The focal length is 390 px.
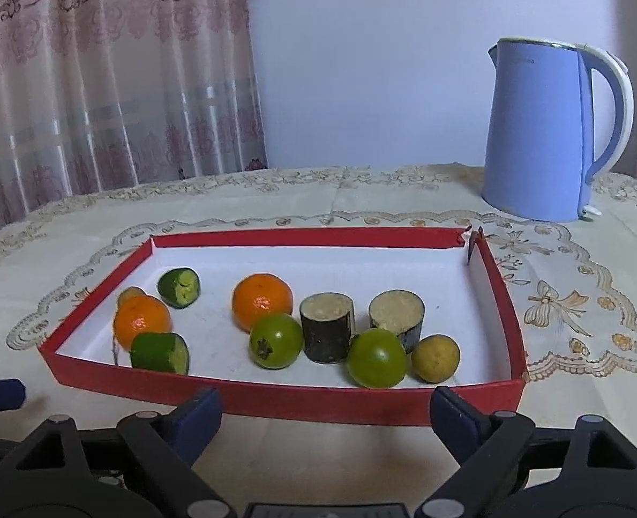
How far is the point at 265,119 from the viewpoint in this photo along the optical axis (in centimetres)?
138.5

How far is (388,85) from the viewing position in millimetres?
1117

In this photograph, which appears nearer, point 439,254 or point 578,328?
point 578,328

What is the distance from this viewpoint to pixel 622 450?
61mm

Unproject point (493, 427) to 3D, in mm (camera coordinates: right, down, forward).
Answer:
(43, 41, 86)

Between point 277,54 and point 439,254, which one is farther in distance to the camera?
point 277,54

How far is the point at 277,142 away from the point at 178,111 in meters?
0.382

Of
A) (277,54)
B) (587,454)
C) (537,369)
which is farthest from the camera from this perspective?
(277,54)

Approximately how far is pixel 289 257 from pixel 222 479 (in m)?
0.225

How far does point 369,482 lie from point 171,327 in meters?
0.183

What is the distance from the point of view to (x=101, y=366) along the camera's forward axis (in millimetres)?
214

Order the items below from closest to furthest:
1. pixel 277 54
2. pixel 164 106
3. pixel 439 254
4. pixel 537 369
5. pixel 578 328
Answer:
1. pixel 537 369
2. pixel 578 328
3. pixel 439 254
4. pixel 164 106
5. pixel 277 54

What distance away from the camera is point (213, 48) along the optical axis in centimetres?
119.8

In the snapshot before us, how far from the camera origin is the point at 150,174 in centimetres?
108.2

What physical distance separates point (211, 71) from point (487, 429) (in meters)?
1.386

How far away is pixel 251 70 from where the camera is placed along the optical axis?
130.9cm

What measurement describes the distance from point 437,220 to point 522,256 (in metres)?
0.117

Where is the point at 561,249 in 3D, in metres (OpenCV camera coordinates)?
(0.260, -0.016, 0.375)

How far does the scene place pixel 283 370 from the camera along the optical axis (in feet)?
0.821

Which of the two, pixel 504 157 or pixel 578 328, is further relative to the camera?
pixel 504 157

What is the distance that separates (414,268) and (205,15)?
1219 mm

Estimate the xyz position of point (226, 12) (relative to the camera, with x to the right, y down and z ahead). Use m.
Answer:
(-0.321, -0.873, 1.194)

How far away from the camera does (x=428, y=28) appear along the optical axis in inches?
38.11
